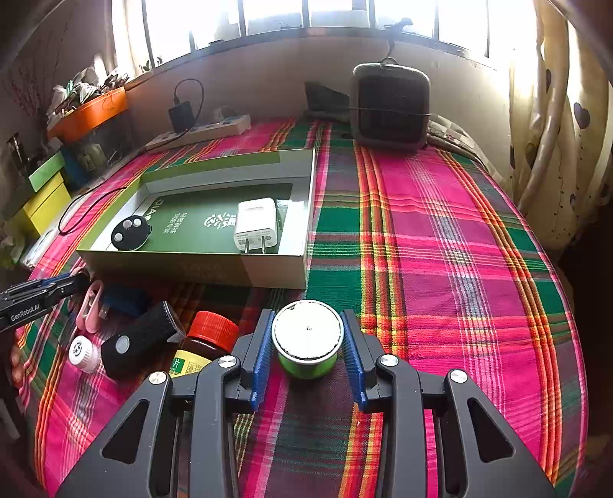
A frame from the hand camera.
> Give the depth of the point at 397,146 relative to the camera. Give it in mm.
296mm
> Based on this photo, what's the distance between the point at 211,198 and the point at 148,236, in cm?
8.1cm
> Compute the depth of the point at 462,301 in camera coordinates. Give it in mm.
138mm
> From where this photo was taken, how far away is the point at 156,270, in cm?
15.8cm
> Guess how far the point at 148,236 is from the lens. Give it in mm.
210mm
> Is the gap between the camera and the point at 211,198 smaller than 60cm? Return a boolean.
True
